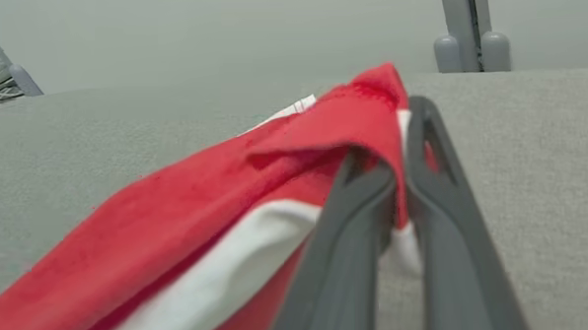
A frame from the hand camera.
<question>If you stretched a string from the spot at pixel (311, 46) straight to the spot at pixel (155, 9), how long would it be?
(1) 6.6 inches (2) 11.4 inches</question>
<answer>2</answer>
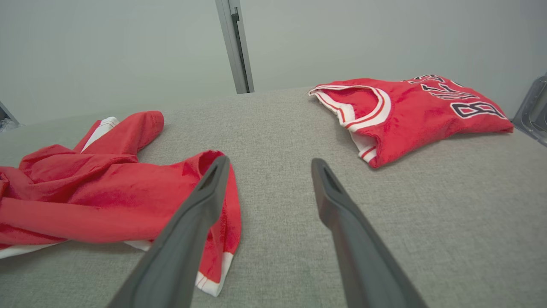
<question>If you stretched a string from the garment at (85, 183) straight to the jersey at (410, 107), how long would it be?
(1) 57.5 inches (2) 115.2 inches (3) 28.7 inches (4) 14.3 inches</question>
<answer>4</answer>
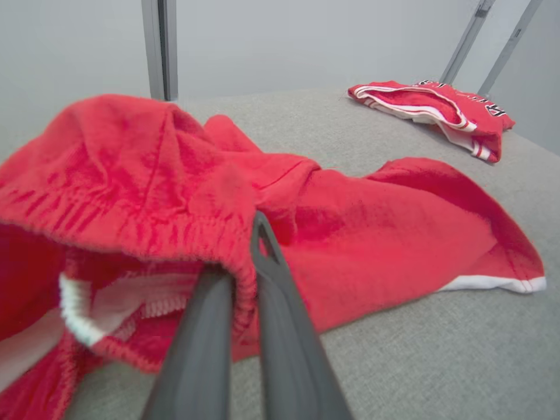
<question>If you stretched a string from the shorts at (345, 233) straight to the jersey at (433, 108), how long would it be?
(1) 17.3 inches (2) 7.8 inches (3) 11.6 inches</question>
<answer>3</answer>
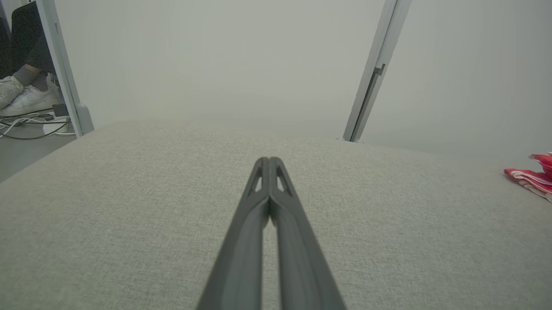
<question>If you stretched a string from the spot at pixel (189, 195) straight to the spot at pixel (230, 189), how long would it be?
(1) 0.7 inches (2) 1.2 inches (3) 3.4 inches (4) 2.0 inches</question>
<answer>4</answer>
